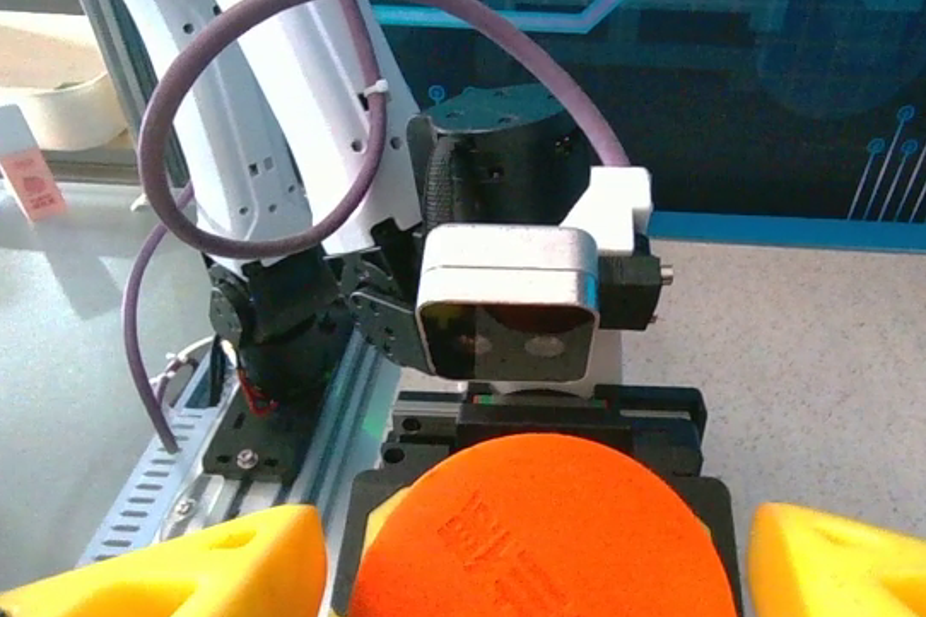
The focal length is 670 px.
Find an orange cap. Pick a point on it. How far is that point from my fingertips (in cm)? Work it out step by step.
Where the fingertips would meet: at (535, 539), depth ≈ 9.3 cm
Orange cap: at (540, 564), depth ≈ 8.6 cm
Ahead = object depth − fingertip depth = 8.6 − 9.3 = -0.7 cm
Right of the fingertips ≈ 0.1 cm
Down from the fingertips ≈ 0.1 cm
Total distance = √(ahead² + right² + down²) = √((-0.7)² + 0.1² + 0.1²) = 0.7 cm
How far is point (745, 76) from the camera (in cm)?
69.4
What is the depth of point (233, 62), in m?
0.37
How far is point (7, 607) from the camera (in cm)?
6.4
